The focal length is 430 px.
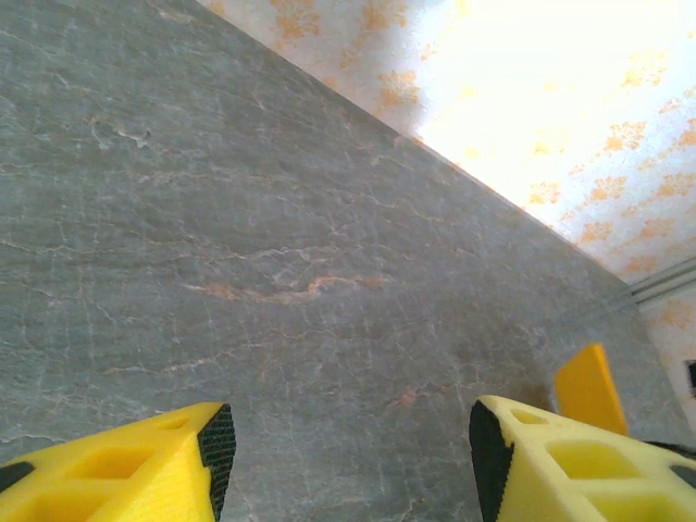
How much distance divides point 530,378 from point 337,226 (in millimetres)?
259

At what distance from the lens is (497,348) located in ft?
1.430

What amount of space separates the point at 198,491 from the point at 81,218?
0.228 metres

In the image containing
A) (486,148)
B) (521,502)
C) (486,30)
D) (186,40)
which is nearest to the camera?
(521,502)

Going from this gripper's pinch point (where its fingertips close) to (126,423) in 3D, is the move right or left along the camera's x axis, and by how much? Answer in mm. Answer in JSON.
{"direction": "left", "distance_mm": 110}

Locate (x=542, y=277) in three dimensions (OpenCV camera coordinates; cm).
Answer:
(27.3, 2.2, 58.3)

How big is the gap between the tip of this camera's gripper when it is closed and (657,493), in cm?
5.5

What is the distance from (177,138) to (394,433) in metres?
0.274

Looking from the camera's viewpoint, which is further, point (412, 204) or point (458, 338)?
point (412, 204)

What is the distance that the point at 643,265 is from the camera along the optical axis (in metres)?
0.770

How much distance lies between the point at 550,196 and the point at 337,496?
1.827ft

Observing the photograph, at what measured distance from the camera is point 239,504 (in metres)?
0.226

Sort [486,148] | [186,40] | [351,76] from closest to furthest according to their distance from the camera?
[186,40] < [351,76] < [486,148]

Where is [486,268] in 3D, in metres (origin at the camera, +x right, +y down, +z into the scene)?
(0.171, 0.007, 0.507)

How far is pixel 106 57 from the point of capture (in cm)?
32.7

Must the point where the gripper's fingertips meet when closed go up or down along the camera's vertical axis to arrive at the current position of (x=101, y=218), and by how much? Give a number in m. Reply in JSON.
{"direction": "up", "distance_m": 0.062}

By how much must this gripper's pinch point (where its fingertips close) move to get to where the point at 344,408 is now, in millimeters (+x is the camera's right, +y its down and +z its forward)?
(0, 66, 200)

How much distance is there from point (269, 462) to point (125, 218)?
17.4 cm

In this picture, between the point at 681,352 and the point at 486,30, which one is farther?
the point at 681,352

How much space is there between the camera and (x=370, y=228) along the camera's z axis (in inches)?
16.19

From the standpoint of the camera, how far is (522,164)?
60.1cm

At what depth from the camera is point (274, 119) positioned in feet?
1.348

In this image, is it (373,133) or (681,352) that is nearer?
(373,133)

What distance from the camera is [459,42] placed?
0.472 meters

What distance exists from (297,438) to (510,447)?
0.711ft

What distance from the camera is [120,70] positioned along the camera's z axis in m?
0.328

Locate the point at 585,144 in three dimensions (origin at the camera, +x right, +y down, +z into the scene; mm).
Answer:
(327, -159, 571)
